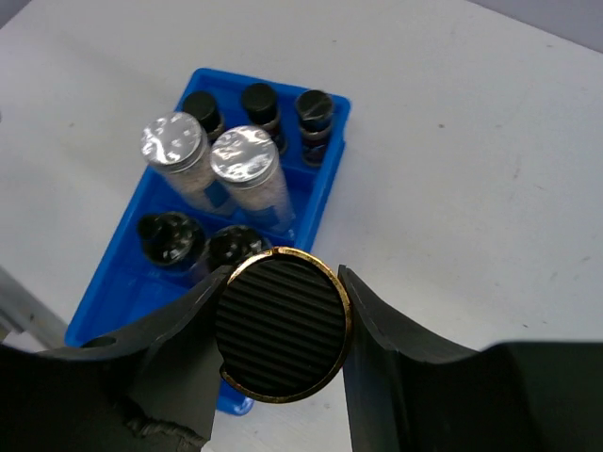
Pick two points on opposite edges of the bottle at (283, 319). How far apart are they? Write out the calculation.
Actual size ≈ 4.7 cm
Endpoints: (283, 248), (283, 402)
Size in pixels = 402 - 248 = 154 px
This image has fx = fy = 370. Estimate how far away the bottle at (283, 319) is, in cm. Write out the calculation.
Distance = focal length * actual size / size in pixels = 370 * 4.7 / 154 = 11.3 cm
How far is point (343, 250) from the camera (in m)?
0.45
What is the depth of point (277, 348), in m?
0.11
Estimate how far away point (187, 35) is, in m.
0.58
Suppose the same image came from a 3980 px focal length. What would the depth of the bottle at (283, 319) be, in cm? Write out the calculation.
Distance = focal length * actual size / size in pixels = 3980 * 4.7 / 154 = 121.5 cm
